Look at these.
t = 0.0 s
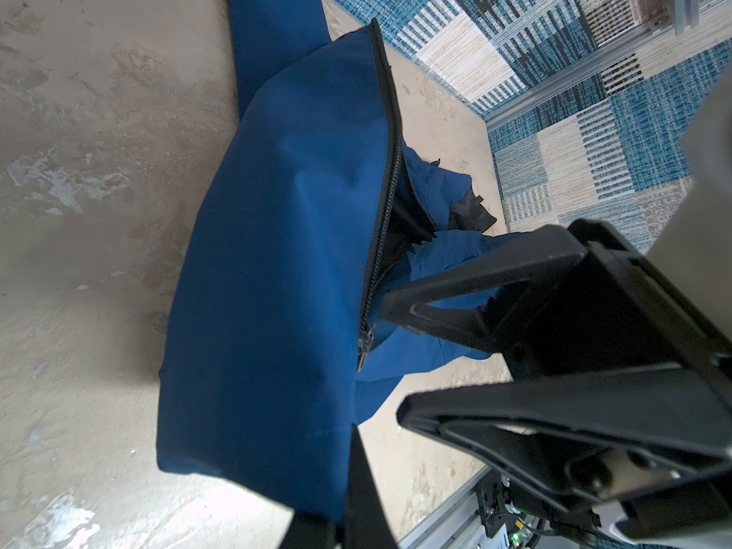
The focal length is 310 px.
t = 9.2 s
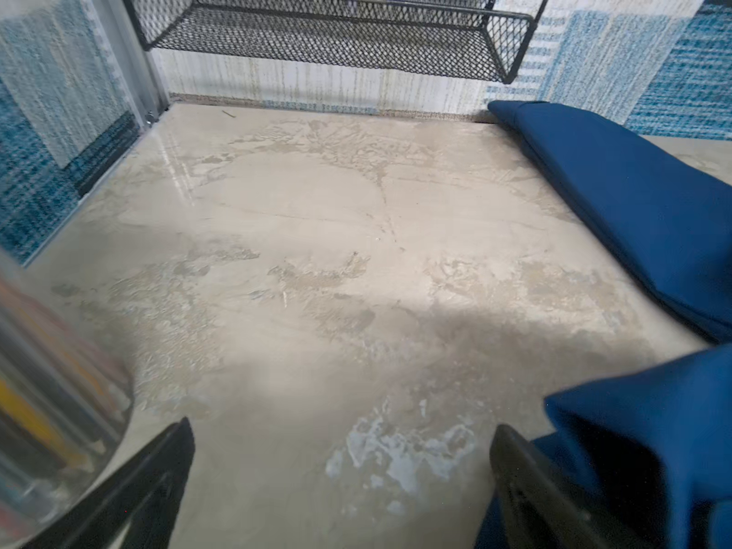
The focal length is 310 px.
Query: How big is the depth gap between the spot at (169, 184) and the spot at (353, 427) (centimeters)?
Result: Approximately 10.3 cm.
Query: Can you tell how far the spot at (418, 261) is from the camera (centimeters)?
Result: Roughly 24.0 cm.
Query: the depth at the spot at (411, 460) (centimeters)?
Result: 15.8 cm from the camera.
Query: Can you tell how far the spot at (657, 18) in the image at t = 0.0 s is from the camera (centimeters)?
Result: Depth: 66.1 cm.
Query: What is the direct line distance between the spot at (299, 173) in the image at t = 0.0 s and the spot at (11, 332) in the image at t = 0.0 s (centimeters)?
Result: I get 21.9 cm.
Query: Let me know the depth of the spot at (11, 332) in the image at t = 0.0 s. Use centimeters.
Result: 17.5 cm from the camera.
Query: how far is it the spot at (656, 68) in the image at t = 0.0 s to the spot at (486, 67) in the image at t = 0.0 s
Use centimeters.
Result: About 33.4 cm apart.
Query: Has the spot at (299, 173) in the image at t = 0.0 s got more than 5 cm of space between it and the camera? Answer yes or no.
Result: Yes
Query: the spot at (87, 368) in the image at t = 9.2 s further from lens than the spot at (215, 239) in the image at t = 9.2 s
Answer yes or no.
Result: No
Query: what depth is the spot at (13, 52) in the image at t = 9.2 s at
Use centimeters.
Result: Maybe 23.0 cm.
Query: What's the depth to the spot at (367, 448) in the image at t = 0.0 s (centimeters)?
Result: Estimated at 36.4 cm.
